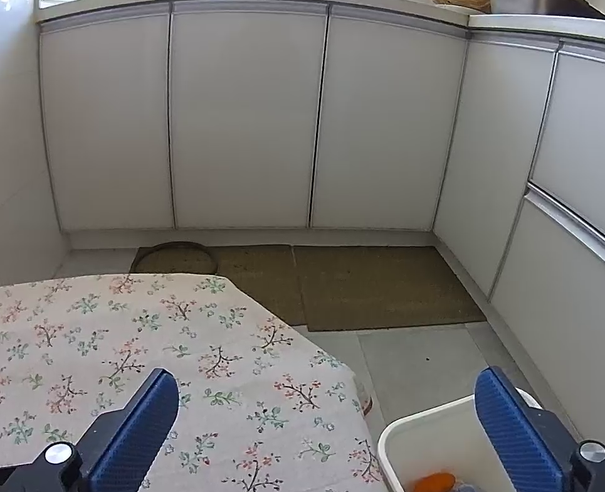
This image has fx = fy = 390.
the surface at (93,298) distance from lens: 51.5 cm.
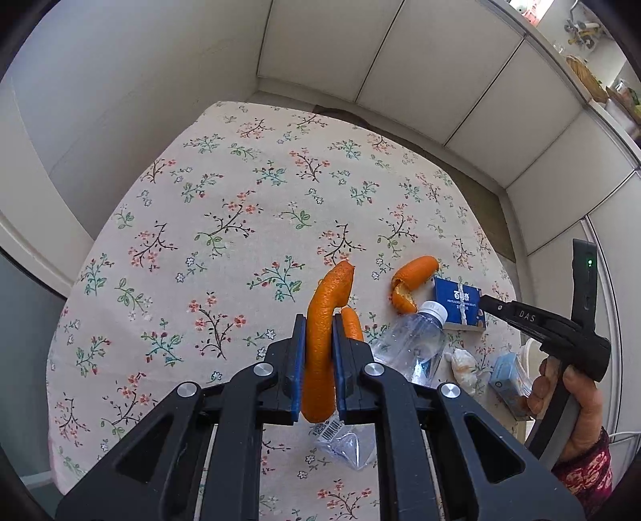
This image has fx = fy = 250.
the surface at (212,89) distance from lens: 50.7 cm.
